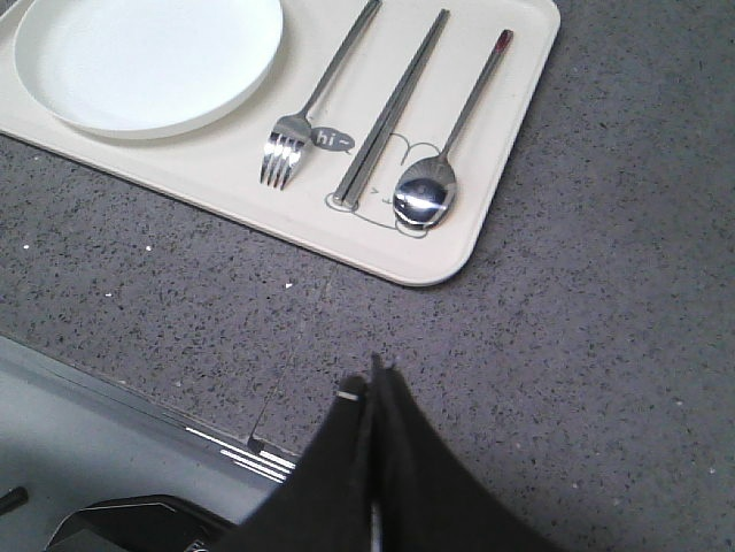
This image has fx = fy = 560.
> Find which of the surface at 501,39 and the surface at 289,377 lies farther from the camera.
surface at 501,39
> Find which of the surface at 451,406 and the surface at 175,96 lies farther from the camera.
surface at 175,96
> Find which of the surface at 678,50 and the surface at 238,320 lies farther from the camera.
surface at 678,50
> Find the distance between the surface at 358,339 and the camera. Measure in cm. Digits only.
31.4
